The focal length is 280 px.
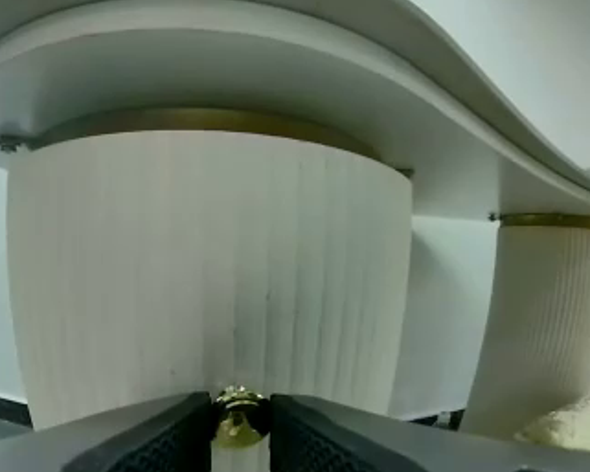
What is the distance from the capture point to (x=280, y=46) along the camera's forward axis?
0.326 feet

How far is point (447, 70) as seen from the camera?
13.0 cm

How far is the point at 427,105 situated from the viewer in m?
0.146

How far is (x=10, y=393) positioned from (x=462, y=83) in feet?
4.022

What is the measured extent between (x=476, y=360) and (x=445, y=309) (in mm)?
265

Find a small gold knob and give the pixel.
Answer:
[238,421]

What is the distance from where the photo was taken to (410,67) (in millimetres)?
128

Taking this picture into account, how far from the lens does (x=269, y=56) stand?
10.5 centimetres

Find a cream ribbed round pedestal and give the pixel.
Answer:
(197, 272)

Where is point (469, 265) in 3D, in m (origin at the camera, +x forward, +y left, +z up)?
(0.822, -0.545, -0.082)

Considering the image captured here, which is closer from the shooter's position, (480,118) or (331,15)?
(331,15)

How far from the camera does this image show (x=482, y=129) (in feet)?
0.595

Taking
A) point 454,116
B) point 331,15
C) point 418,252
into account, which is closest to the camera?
point 331,15

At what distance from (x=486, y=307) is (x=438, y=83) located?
943mm

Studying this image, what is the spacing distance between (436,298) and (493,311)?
8.74 inches

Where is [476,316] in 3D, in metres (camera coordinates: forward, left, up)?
(0.837, -0.602, -0.248)

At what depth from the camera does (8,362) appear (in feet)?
1.712

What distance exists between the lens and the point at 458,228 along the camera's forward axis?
0.809 m

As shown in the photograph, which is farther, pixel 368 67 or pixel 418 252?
pixel 418 252
